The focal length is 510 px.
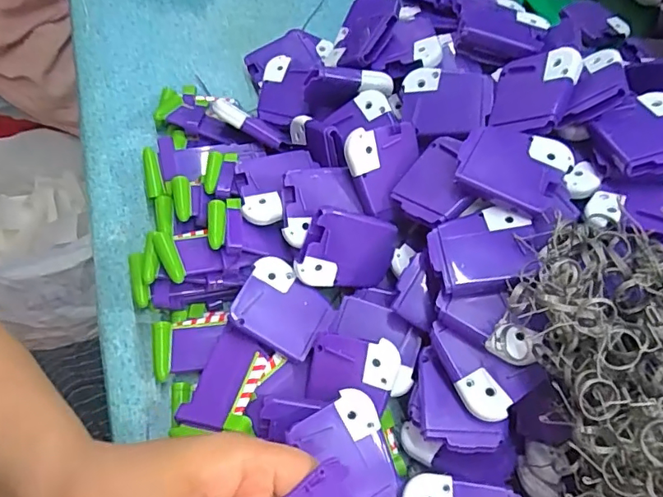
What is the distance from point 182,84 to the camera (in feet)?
1.47

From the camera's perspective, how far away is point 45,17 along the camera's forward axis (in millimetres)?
673

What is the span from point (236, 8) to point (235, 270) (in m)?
0.31

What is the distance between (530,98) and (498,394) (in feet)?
0.61

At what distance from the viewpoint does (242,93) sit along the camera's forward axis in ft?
1.51

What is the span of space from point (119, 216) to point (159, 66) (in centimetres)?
15.8

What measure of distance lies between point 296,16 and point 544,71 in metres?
0.27

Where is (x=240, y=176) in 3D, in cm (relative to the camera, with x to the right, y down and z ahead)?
(-6.4, -5.1, 35.9)

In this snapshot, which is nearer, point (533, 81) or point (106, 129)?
point (533, 81)

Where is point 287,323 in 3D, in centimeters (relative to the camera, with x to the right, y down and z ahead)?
(-2.8, 4.8, 32.6)

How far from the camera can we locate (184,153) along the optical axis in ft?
1.25

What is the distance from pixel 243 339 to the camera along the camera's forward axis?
1.082 ft

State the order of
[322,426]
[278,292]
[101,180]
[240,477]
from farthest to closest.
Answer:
[101,180], [278,292], [322,426], [240,477]

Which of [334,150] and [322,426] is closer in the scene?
[322,426]

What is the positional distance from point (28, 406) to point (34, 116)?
610 mm

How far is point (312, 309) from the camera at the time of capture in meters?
0.33

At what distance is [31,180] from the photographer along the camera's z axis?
0.86 metres

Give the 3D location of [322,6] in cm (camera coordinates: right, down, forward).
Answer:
(-0.9, -24.3, 51.1)

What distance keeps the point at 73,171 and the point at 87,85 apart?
1.599 ft

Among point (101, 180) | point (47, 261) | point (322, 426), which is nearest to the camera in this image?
point (322, 426)

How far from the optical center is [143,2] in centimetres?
50.1

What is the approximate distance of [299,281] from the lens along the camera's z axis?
334 millimetres

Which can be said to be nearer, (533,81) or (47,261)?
(533,81)
